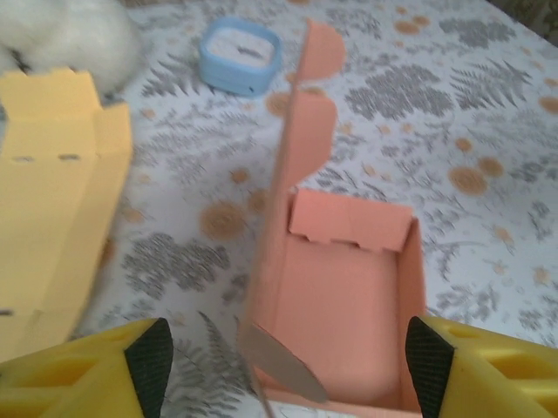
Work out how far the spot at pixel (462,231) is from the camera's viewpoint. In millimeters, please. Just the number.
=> 324
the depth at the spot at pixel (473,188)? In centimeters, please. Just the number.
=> 35.6
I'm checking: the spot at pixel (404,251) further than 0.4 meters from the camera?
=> Nope.
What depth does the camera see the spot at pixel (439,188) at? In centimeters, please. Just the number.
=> 35.1
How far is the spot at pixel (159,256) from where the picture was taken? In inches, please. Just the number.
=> 11.1
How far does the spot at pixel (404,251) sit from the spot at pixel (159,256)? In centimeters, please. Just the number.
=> 20.5
